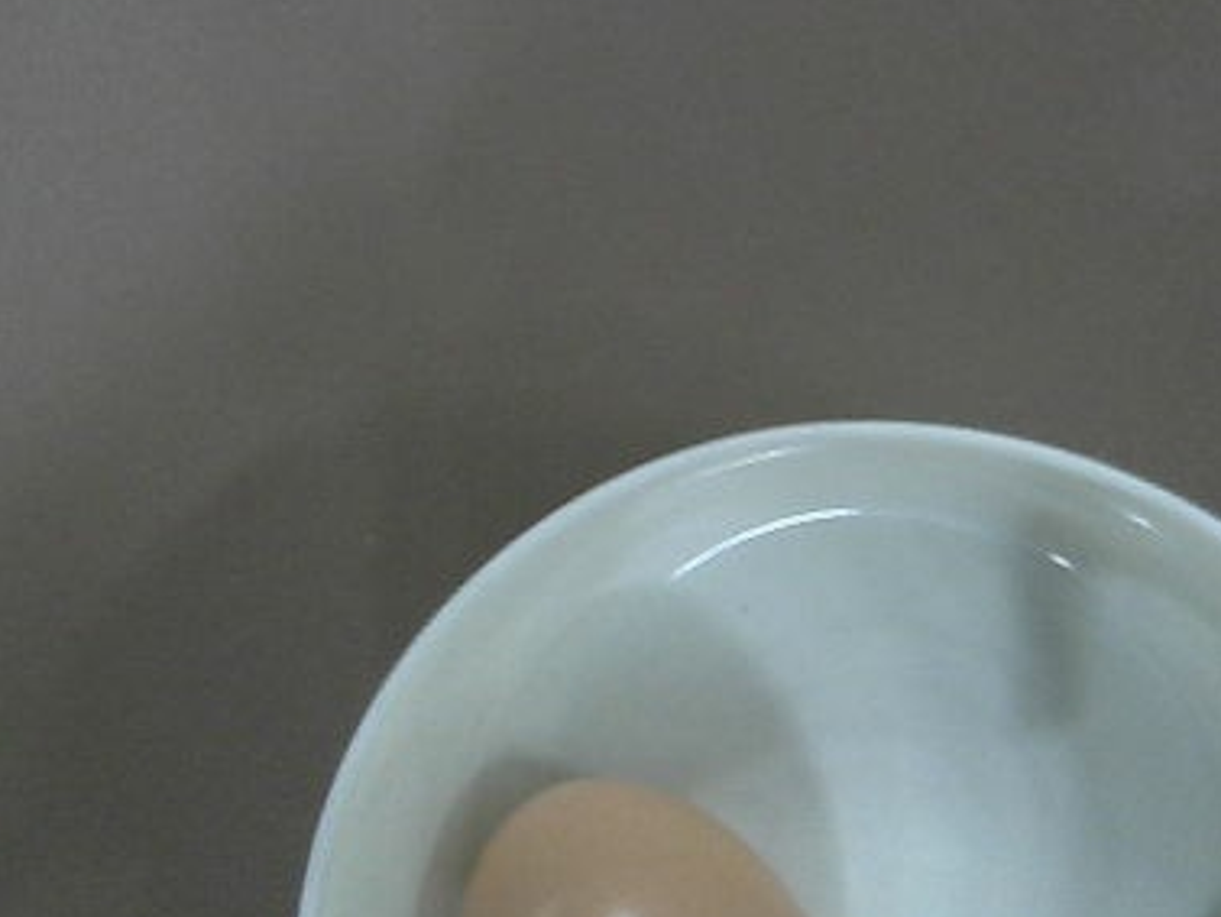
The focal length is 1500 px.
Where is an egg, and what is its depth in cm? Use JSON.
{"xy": [610, 895], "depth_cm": 15.7}
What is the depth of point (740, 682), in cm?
18.2
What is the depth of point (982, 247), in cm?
18.8
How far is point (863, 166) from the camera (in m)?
0.190
